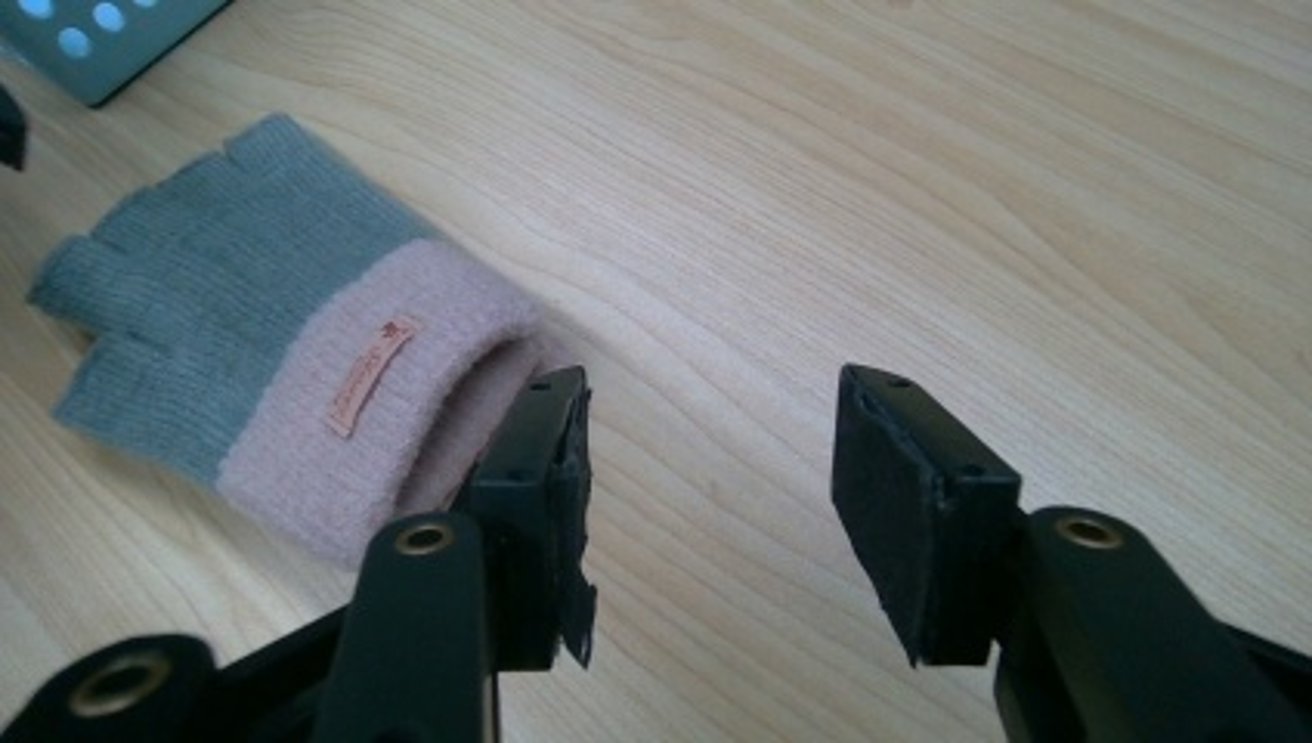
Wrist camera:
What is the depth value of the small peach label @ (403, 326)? 16.4cm
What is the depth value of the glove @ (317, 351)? 16.7cm
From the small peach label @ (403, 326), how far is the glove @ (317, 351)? 2.4cm
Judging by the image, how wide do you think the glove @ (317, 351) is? 10.2cm
